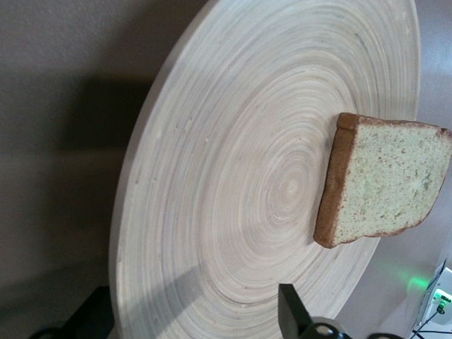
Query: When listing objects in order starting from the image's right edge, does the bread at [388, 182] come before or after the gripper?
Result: before
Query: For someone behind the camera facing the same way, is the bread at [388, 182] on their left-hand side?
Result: no
